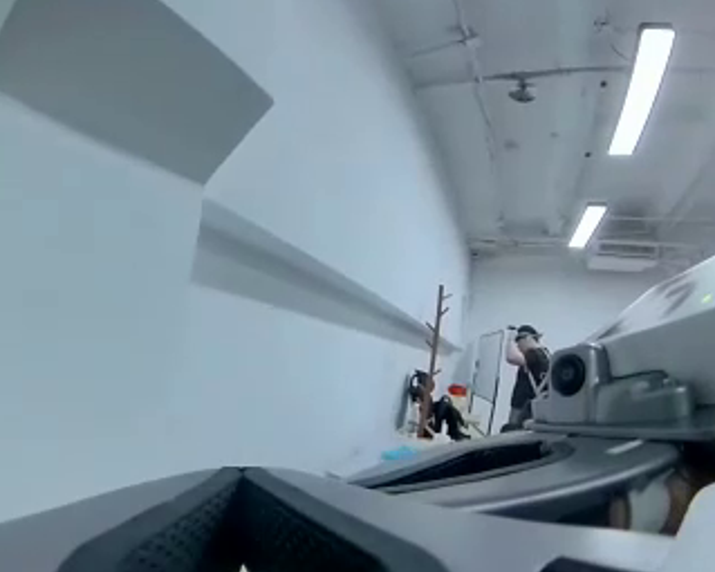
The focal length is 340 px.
(1) ok so point (x=449, y=28) and point (x=489, y=344), which one is further away from the camera in this shot
Solution: Looks like point (x=489, y=344).
(2) Distance, point (x=90, y=306) to point (x=489, y=344)?
Solution: It comes to 492.7 cm.
(3) From this vantage point, how far off is point (x=258, y=81)?
Solution: About 48.8 cm from the camera.
(4) What's the depth of point (x=90, y=306) in this frame?
Solution: 37.2 cm.
(5) Is the camera closer to point (x=209, y=315) than to point (x=462, y=355)?
Solution: yep
